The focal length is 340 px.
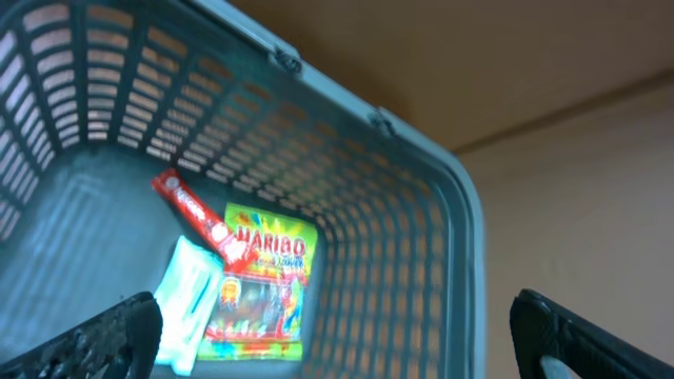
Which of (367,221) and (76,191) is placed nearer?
(76,191)

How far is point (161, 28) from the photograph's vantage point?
239 mm

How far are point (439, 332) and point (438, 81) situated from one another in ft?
1.091

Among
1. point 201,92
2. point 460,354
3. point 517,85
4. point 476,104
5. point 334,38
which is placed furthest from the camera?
point 476,104

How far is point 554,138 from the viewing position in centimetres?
56.4

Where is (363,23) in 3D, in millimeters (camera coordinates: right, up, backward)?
(31, 203, -415)

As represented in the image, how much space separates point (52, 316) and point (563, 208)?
68.5cm

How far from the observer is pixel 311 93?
0.278m

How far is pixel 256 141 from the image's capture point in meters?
0.355

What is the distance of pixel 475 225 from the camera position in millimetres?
383

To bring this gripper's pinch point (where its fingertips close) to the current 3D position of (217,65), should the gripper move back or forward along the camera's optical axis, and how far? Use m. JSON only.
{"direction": "forward", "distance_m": 0.170}

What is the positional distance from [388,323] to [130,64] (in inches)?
14.86

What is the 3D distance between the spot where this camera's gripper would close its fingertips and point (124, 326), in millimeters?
51

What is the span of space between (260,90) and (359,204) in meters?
0.221

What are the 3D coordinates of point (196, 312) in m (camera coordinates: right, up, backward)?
(-0.161, -0.139, -0.388)

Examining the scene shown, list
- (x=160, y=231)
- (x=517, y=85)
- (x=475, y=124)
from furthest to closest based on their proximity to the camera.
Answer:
(x=475, y=124)
(x=517, y=85)
(x=160, y=231)

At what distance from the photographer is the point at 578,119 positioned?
52.0 cm

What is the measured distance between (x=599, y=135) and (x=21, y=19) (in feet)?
2.205

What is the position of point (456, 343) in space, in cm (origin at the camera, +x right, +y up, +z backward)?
(12.2, -15.9, -35.1)

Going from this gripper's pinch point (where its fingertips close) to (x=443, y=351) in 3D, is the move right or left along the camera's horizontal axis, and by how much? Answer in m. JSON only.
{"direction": "right", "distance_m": 0.112}

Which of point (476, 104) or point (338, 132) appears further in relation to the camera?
point (476, 104)

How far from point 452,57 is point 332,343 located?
413 mm

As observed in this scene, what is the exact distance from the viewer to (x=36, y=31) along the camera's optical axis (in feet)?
0.709

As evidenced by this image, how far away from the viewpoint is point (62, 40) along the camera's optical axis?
0.235 metres

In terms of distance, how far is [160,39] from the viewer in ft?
0.816

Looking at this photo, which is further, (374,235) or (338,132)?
(374,235)

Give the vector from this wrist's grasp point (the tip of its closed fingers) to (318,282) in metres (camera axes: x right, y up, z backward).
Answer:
(-0.028, -0.103, -0.411)
